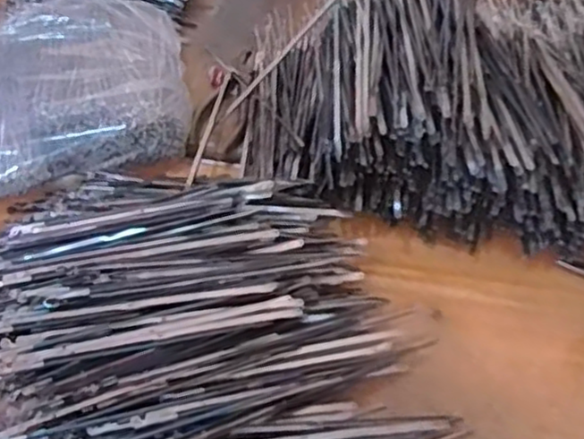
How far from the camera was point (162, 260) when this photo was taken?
45.8 cm

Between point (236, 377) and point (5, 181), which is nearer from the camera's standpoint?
point (236, 377)

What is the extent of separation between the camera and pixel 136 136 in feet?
1.864

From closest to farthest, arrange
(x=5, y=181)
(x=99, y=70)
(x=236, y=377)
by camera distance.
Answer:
(x=236, y=377) → (x=5, y=181) → (x=99, y=70)

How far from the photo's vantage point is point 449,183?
0.533 meters

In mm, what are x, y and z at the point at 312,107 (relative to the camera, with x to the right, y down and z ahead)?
(15, -94, 590)

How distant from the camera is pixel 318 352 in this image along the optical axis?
46.7 centimetres

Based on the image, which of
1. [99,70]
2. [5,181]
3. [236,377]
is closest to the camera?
[236,377]

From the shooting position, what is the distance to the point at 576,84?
0.575 m

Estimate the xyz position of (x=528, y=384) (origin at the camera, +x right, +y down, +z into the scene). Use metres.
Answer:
(0.150, 0.105, 0.504)

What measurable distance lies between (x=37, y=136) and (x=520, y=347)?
39.6cm

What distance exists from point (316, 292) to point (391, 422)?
0.092 m

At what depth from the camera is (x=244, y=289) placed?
0.464 meters

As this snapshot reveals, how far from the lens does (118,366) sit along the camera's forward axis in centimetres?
42.7

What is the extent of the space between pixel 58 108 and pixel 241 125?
0.538 feet

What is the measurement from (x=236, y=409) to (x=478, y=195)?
9.27 inches

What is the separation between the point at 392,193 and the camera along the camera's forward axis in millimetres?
550

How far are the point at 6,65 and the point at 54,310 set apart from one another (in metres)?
0.275

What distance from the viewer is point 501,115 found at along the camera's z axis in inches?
21.20

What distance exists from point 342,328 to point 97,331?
0.160m

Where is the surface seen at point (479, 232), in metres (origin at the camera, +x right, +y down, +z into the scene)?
(0.136, 0.007, 0.557)

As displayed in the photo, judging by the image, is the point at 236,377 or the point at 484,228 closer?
the point at 236,377
